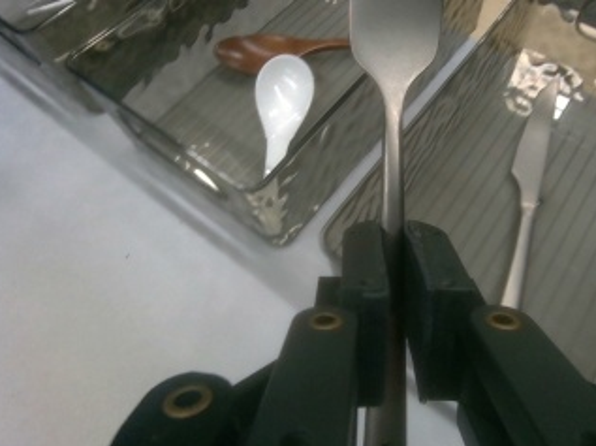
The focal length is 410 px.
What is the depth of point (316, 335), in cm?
6.4
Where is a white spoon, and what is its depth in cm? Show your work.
Pixel: (284, 79)
Opposite edges: (260, 115), (305, 115)
Size in pixels = 305 - 260 = 45 px
Real size ≈ 3.2 cm
Distance = focal length × real size / size in pixels = 410 × 3.2 / 45 = 29.2 cm
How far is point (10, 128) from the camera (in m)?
0.313
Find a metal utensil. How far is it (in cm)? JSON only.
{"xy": [533, 145], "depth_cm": 29.0}
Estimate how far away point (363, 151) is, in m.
0.282
